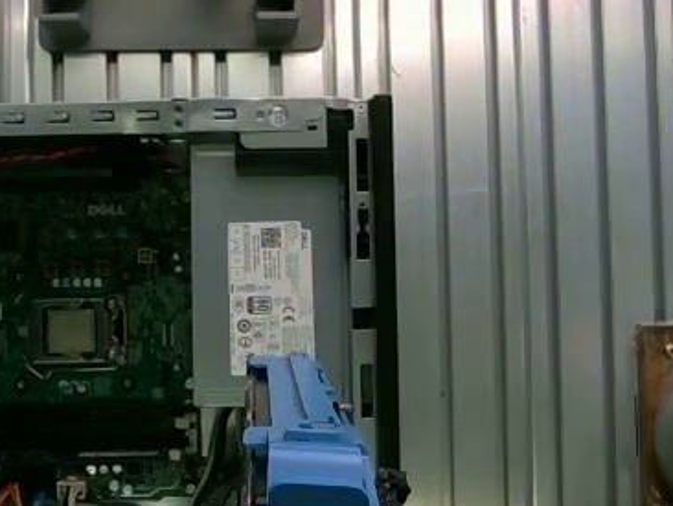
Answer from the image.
Prompt: the depth at the surface at (67, 149)?
1. 22.3cm
2. 8.9cm
3. 35.4cm
4. 14.1cm
Response: 3

Prompt: How far away does the surface at (523, 78) sit from the point where this was shot?
1. 54.7cm
2. 110.6cm
Response: 1

Prompt: How far is the surface at (523, 78) away from the surface at (626, 229)?
1. 9.4cm
2. 13.4cm
3. 27.2cm
4. 19.1cm
Response: 2

Prompt: How far are the surface at (438, 264) and the surface at (175, 161) from each other?
1. 5.7cm
2. 20.9cm
3. 40.0cm
4. 10.9cm
Response: 2

Prompt: What is the depth value of the surface at (438, 264)?
1. 54.1cm
2. 84.6cm
Response: 1

Prompt: Which is further off, the surface at (175, 161) or the surface at (626, 229)?
1. the surface at (175, 161)
2. the surface at (626, 229)
Response: 2

Prompt: How far off is the surface at (559, 359) from whoever took this picture?
1. 55.0cm
2. 79.6cm
Response: 1

Prompt: Please report the distance between the lens and the surface at (148, 490).
1. 49.9cm
2. 34.7cm
Response: 1

